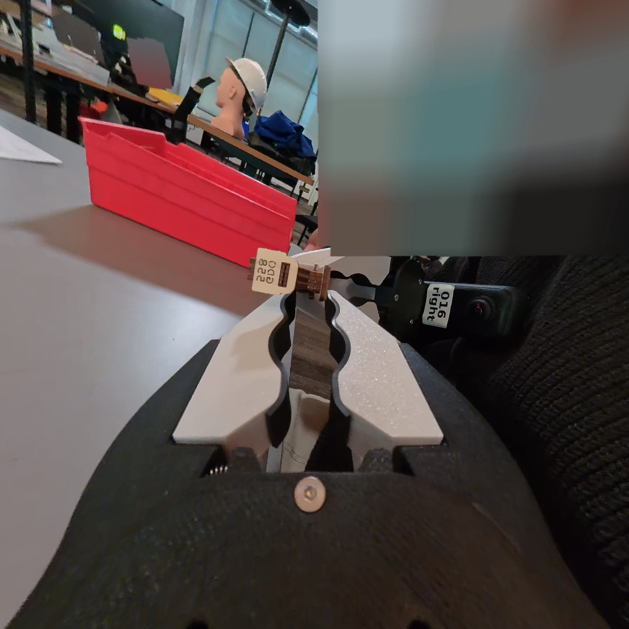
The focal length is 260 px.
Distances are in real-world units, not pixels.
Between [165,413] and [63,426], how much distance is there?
5.53 inches

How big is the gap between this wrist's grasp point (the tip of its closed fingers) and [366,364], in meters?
0.076

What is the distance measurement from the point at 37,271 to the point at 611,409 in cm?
40.6

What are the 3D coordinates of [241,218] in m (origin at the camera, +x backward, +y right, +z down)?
(-0.380, -0.105, -0.138)

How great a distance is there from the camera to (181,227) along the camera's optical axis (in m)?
0.391

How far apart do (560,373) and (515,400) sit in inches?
1.20

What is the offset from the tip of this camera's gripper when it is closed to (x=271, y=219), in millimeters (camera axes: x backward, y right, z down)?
(-226, -61, -121)

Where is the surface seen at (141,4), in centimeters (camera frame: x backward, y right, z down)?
(-407.3, -266.7, -479.1)

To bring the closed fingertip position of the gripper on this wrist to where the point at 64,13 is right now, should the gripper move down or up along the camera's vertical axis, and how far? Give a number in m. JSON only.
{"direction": "up", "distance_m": 2.599}

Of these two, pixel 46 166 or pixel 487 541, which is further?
pixel 46 166

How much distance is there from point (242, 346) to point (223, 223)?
34.5 centimetres

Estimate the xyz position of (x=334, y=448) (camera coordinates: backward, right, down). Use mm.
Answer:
(-222, 17, 113)

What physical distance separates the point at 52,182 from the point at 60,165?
9.1cm

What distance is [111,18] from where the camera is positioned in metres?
4.115

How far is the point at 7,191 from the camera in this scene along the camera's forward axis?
1.026 feet

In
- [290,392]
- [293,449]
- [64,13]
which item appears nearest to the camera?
[293,449]

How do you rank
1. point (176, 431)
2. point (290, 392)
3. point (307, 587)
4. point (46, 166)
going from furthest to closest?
point (46, 166) > point (290, 392) > point (176, 431) > point (307, 587)

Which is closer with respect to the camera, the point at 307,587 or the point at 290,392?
the point at 307,587

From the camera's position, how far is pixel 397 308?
0.232 meters

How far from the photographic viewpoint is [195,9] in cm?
489.0

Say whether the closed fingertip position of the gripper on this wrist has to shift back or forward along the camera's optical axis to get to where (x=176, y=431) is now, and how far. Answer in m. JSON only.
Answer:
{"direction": "back", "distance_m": 0.088}

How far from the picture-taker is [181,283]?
317mm

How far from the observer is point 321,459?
0.216m

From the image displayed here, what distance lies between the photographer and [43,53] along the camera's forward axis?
1.910 m

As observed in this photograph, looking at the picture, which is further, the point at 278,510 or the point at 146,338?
the point at 146,338

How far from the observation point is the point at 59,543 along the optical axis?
11.8 centimetres

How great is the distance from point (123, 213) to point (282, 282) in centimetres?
40.7
